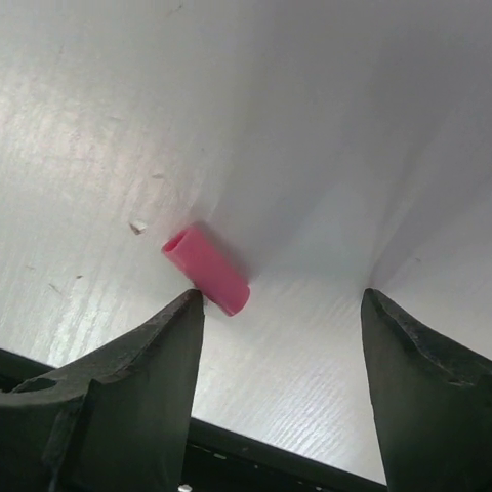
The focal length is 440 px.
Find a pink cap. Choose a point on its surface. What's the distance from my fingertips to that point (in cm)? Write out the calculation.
Where the fingertips would meet: pixel (282, 296), depth ≈ 14.9 cm
Pink cap: pixel (192, 251), depth ≈ 14.0 cm
Forward = object depth − fingertip depth = 14.0 − 14.9 = -0.9 cm
Right of the fingertips ≈ -2.8 cm
Down from the fingertips ≈ -1.5 cm
Straight-line distance = √(forward² + right² + down²) = √((-0.9)² + (-2.8)² + (-1.5)²) = 3.3 cm
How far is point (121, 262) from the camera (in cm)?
14.4
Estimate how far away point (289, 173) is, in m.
0.131
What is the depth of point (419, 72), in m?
0.119
